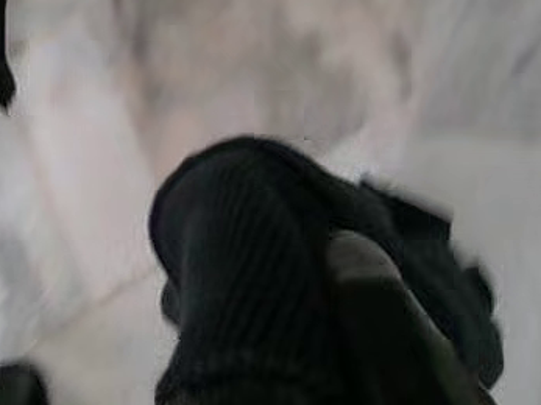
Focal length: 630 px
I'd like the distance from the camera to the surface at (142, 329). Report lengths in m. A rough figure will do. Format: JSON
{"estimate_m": 0.66}
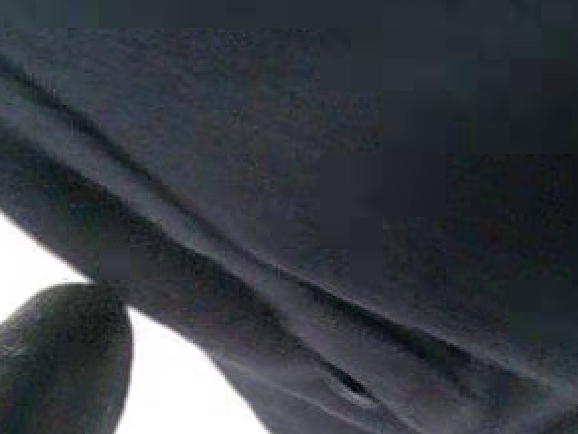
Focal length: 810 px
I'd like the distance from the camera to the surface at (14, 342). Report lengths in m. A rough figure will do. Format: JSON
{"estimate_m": 0.08}
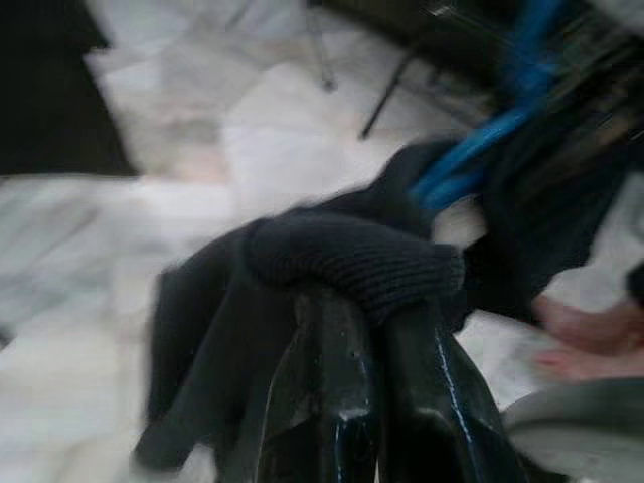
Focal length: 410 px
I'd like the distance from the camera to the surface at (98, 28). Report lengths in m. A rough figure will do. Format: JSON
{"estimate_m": 0.55}
